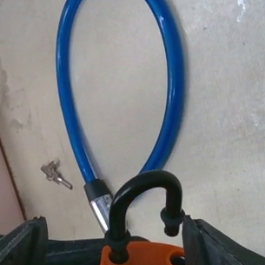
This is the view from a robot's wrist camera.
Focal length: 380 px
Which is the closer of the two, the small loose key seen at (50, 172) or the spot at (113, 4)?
The spot at (113, 4)
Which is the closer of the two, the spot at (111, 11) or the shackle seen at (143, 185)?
The shackle seen at (143, 185)
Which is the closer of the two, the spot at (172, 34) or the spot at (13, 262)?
The spot at (13, 262)
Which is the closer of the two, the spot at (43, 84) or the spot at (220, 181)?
The spot at (220, 181)
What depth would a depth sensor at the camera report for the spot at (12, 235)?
11.5 cm
